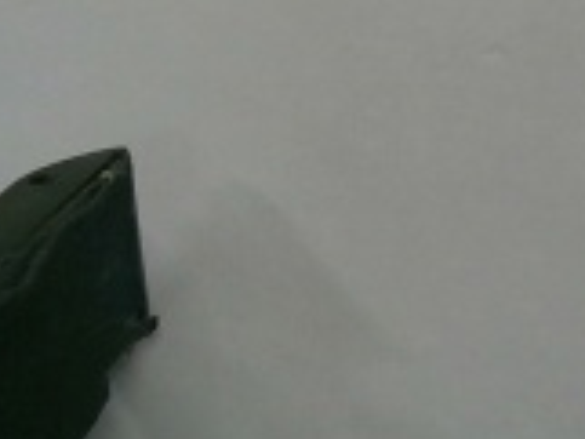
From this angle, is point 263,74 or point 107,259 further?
point 263,74

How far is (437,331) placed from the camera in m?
0.102

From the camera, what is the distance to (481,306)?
0.334ft

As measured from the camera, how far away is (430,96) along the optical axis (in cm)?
11.4

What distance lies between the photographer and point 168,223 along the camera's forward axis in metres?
0.112

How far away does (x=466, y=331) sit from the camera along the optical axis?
0.101 m

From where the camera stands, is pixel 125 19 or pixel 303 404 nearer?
pixel 303 404

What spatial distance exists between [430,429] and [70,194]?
50mm

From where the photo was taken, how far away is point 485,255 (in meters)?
0.104

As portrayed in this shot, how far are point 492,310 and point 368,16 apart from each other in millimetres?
50

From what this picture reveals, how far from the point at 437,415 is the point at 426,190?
0.030 metres

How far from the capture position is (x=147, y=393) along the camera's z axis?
0.104 metres

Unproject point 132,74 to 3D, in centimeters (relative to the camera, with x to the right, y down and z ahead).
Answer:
(-2.3, -2.2, 12.2)

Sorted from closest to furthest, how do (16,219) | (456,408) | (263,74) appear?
(16,219)
(456,408)
(263,74)

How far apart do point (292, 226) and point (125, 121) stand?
3.0 centimetres

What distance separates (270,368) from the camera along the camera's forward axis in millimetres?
103

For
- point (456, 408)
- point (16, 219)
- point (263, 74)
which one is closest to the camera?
point (16, 219)

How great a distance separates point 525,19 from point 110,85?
6.4cm

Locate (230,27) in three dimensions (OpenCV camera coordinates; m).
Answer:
(-0.009, -0.030, 0.123)

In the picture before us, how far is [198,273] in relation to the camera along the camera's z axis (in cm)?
10.9

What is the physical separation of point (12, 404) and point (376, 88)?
0.067 meters

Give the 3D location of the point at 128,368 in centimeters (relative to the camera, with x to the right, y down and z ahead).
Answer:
(-2.0, 1.8, 10.5)
